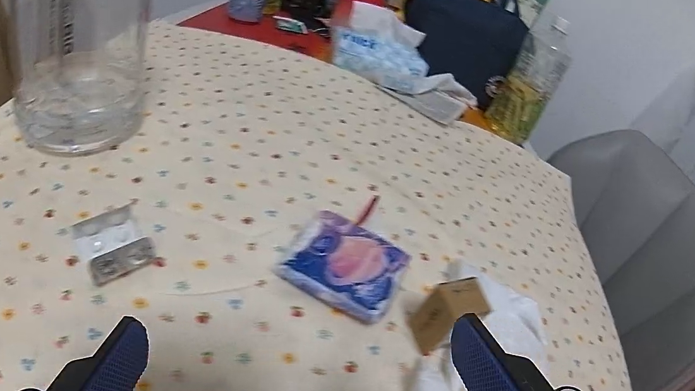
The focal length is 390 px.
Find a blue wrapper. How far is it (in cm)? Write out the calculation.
Location: (337, 261)
Edges: (295, 238), (395, 293)
Apparent size = √((395 - 295)² + (293 - 238)²) = 114 px
True size ≈ 7.3 cm
Depth = focal length · true size / apparent size = 390 · 7.3 / 114 = 25.0 cm
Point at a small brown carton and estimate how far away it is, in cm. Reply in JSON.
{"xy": [457, 298], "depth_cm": 20.7}
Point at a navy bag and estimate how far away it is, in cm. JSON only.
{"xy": [474, 38], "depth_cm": 56.3}
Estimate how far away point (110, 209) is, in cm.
24.3
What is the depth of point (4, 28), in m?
0.364
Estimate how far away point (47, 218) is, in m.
0.221
